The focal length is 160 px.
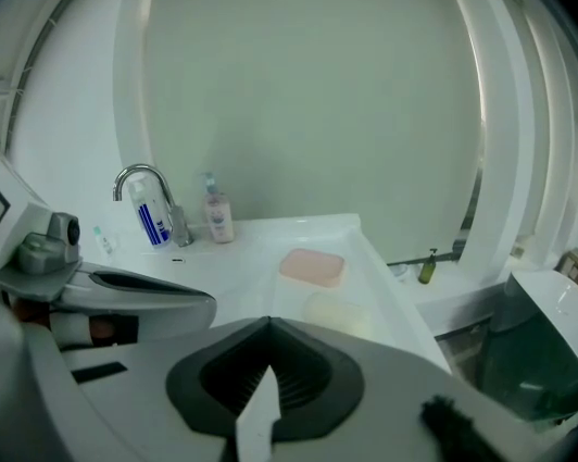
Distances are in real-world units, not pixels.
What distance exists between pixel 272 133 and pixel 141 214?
0.499 metres

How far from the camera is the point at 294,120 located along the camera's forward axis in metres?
0.512

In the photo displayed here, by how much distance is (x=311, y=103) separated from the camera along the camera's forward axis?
48.8 cm

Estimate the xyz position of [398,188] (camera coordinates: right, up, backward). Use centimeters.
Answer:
(45.1, 17.5, -61.1)

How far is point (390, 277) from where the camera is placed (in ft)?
0.855

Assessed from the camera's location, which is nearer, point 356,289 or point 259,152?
point 356,289

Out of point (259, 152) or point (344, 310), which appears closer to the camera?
point (344, 310)

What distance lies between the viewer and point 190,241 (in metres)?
0.437

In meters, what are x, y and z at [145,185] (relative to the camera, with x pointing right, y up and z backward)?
(-0.400, 0.134, -0.353)

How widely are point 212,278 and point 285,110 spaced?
0.582 metres

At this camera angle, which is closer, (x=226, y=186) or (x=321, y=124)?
(x=321, y=124)

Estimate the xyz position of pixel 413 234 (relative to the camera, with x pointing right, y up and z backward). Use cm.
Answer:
(59.9, -1.2, -69.9)

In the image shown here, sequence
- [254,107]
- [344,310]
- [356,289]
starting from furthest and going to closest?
[254,107], [356,289], [344,310]

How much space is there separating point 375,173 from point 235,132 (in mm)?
545

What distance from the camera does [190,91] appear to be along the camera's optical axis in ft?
1.462

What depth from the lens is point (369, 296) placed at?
236 millimetres

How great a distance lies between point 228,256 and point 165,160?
0.533m

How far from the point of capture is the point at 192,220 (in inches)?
25.66

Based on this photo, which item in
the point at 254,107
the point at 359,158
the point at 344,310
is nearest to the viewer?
the point at 344,310

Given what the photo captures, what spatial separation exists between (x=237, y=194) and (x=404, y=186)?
2.242ft

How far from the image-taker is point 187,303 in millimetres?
95

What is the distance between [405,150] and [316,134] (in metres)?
0.360

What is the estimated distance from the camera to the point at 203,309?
0.349 feet
